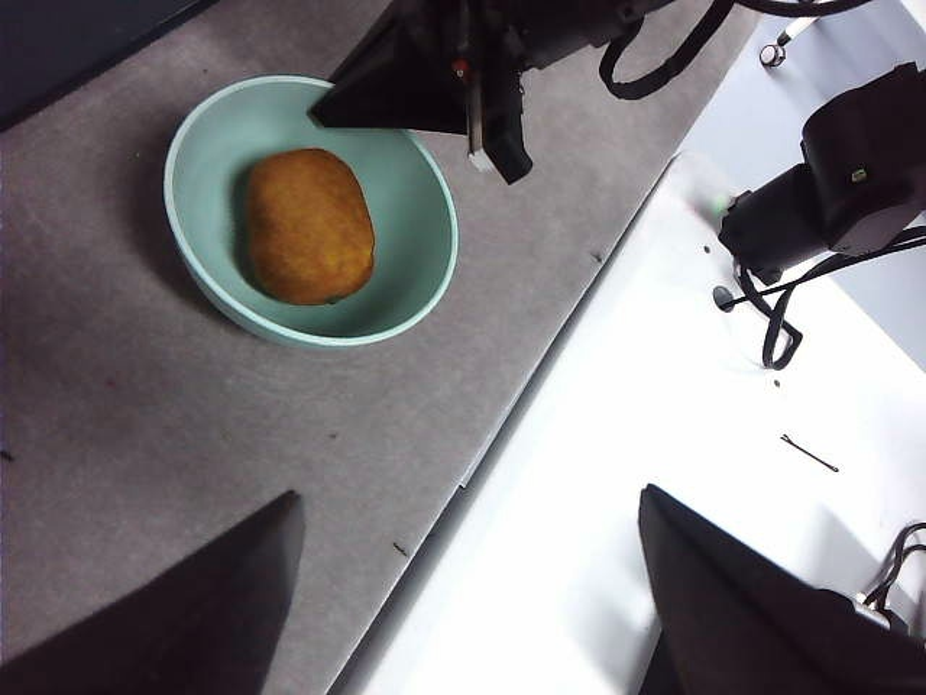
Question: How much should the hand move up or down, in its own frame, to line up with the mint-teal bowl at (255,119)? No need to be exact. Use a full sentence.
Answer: The end-effector-frame vertical offset from the gripper line to the mint-teal bowl comes out to 64 millimeters up.

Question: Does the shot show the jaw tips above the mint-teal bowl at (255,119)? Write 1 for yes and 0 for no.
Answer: 0.

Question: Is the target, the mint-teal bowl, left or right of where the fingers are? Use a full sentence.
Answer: For alignment with the mint-teal bowl, the direction of travel is left.

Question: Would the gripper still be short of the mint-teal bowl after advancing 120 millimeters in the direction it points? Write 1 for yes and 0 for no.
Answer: 1

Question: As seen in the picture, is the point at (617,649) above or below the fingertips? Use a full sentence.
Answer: In the picture, the point at (617,649) is below the fingertips.

